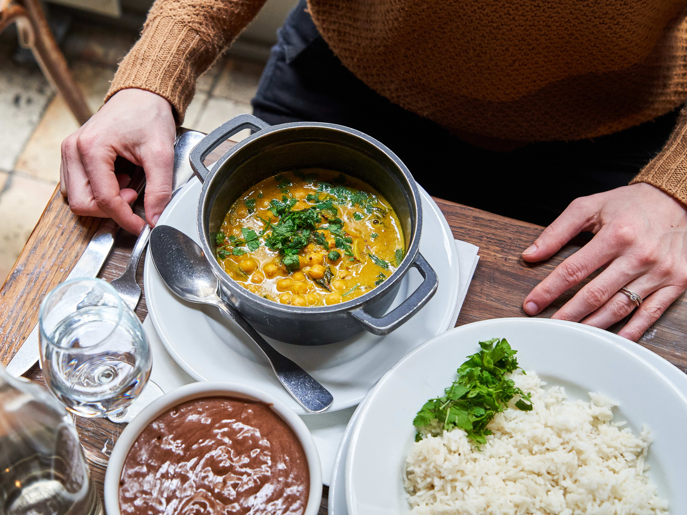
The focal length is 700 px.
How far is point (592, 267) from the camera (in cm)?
61.1
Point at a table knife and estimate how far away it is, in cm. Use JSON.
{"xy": [78, 270], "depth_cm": 58.2}
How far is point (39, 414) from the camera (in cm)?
45.7
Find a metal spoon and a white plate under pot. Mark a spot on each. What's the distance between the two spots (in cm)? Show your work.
Metal spoon: pixel (203, 291), depth ≈ 55.8 cm
White plate under pot: pixel (322, 362), depth ≈ 55.3 cm
Difference in the image plane ≈ 10.9 cm
Depth difference = 55.8 - 55.3 = 0.5 cm
Straight-line distance = sqrt(difference in the image plane^2 + depth difference^2) = sqrt(10.9^2 + 0.5^2) = 10.9 cm
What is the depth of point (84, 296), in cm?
50.5
